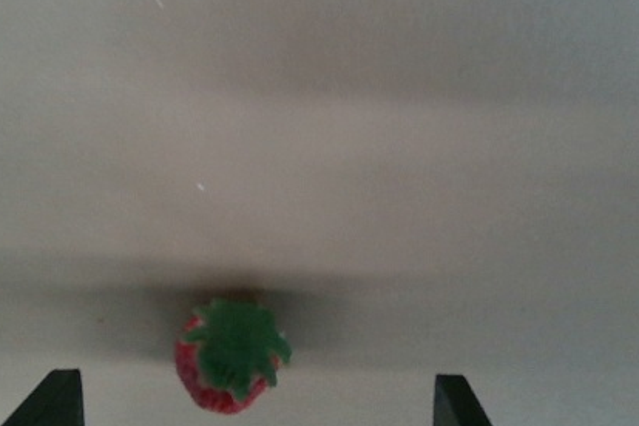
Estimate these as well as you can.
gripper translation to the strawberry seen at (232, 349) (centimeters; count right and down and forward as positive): (-0.9, -0.7, 0.7)
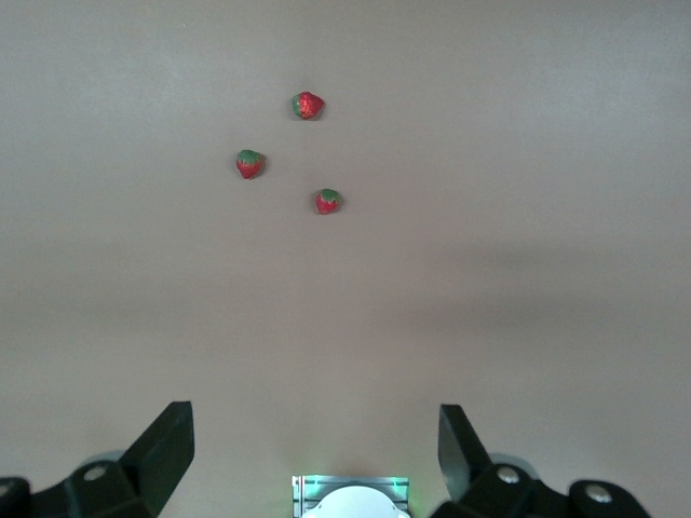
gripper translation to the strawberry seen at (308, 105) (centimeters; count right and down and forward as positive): (-3.6, -21.1, 38.5)
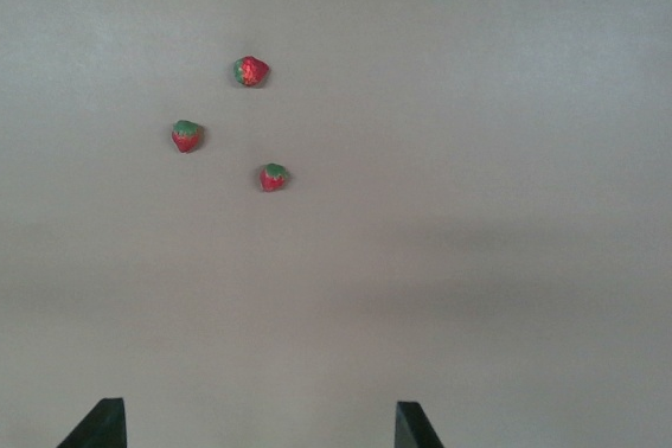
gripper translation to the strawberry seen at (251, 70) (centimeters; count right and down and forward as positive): (-3.5, -21.3, 38.1)
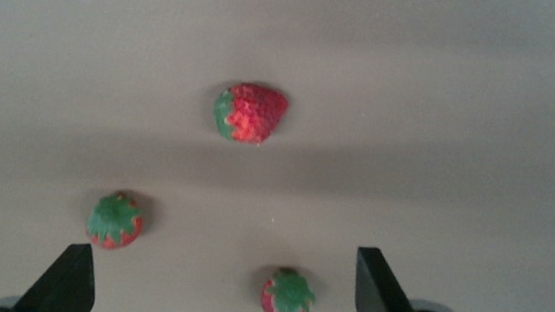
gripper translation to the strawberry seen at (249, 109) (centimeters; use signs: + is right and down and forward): (0.7, -4.4, 6.6)
